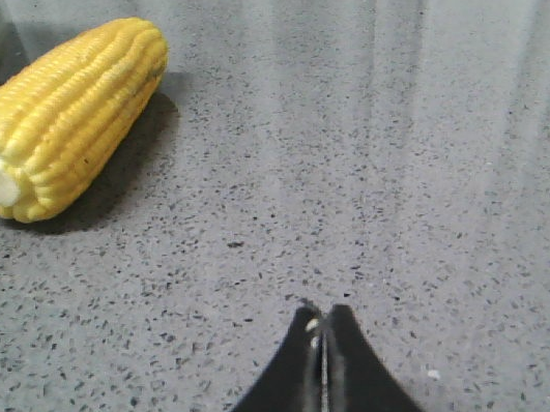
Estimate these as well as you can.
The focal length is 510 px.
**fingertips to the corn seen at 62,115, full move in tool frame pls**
left: 0.100 m, then up: 0.033 m, then forward: 0.101 m

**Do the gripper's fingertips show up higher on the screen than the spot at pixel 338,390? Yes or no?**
yes

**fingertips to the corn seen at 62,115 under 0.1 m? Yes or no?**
no

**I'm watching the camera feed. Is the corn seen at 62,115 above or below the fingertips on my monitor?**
above

